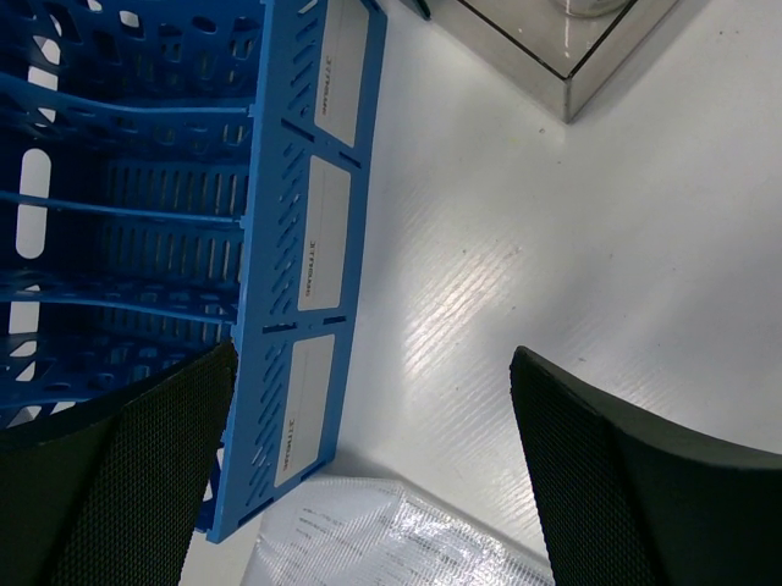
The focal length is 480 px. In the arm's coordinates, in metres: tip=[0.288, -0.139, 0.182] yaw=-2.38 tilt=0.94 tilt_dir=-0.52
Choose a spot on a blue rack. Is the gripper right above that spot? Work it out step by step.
Blue rack: pixel (159, 232)
Going straight down, the gripper lands at: (480, 326)
Offset right in the image ≈ -0.265 m
Offset up in the image ≈ 0.071 m
Image right, in the arm's axes = (cos(yaw), sin(yaw)) = (cos(-2.38), sin(-2.38)) = (-0.724, -0.690)
Image up, in the arm's axes = (-sin(yaw), cos(yaw)) = (0.690, -0.724)
Move = offset right · image right + offset up · image up = -0.265 · (-0.724, -0.690) + 0.071 · (0.690, -0.724) = (0.241, 0.131) m
Goal = tip + move = (0.288, -0.139) + (0.241, 0.131) = (0.529, -0.008) m
Distance to move = √(0.241² + 0.131²) = 0.274 m
Lined up (within 0.02 m)? 0.274 ≥ 0.02, so no
